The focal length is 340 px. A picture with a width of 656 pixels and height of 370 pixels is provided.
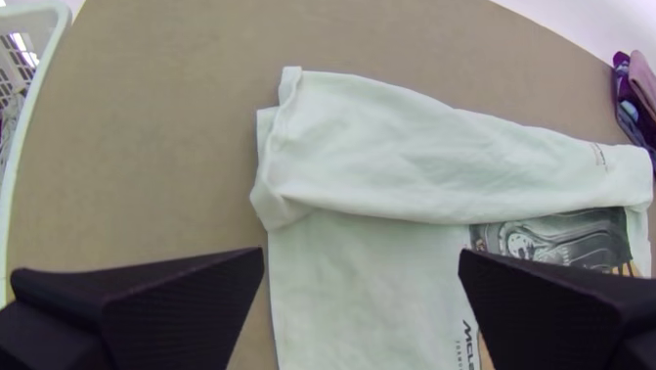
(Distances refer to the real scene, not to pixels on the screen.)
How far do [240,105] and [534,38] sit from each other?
0.486m

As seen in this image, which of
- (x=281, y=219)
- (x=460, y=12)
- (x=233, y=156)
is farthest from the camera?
(x=460, y=12)

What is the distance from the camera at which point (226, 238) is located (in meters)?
0.263

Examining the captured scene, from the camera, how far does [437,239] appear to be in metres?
0.301

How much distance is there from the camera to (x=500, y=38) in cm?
42.1

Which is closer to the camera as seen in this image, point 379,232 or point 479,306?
point 479,306

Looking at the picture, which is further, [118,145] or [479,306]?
[118,145]

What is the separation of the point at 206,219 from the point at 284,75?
0.146 metres

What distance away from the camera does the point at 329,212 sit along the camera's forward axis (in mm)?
288

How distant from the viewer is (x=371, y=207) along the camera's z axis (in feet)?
0.871

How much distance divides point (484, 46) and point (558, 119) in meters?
0.159

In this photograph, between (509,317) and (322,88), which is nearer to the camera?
(509,317)

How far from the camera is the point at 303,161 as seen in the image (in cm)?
26.8

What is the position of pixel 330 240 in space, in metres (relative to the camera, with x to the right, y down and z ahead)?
(0.002, 0.046, 0.281)

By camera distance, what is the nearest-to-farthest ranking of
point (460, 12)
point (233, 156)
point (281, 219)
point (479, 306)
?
point (479, 306), point (281, 219), point (233, 156), point (460, 12)

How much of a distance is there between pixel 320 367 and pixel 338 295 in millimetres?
65

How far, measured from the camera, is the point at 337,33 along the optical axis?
0.344 metres

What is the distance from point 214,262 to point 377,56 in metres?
0.324

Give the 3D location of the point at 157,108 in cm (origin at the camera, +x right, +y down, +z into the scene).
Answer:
(-15.7, -6.8, 27.5)

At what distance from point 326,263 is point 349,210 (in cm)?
4.8

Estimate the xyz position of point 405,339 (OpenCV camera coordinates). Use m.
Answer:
(0.063, 0.133, 0.263)

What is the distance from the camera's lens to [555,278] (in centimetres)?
5.8

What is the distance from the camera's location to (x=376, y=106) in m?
0.315
